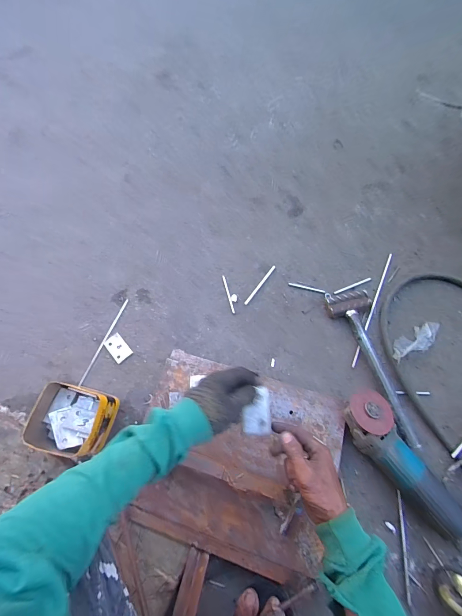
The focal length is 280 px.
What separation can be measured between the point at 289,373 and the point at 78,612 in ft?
1.523

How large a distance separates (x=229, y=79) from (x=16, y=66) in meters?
0.850

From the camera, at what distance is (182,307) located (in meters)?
0.694

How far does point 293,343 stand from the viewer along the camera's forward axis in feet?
2.124

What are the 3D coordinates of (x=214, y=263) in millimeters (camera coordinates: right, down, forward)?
(-43, -116, 737)

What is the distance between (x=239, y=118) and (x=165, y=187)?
0.357m

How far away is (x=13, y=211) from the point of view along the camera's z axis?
33.27 inches

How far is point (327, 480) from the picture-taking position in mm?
369

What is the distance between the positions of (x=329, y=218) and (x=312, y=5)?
3.492 ft

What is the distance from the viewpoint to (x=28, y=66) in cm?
110.4

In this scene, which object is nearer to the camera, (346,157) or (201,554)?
(201,554)

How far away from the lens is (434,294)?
0.667 meters

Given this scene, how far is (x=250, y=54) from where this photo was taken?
109.6cm

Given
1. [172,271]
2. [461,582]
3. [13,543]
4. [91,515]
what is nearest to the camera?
[13,543]

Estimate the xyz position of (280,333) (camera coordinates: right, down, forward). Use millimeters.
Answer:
(114, 60, 658)

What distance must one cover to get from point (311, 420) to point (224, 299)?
0.326m

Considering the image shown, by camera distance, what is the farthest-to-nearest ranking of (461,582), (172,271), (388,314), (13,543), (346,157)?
(346,157) > (172,271) > (388,314) > (461,582) > (13,543)

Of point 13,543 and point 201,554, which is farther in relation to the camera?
point 201,554

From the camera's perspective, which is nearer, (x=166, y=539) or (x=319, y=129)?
(x=166, y=539)

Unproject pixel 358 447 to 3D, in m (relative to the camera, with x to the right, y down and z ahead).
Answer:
(0.236, 0.257, 0.524)

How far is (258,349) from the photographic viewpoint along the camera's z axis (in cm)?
64.8

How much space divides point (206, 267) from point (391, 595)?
2.110ft

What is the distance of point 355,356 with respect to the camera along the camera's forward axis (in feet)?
2.009
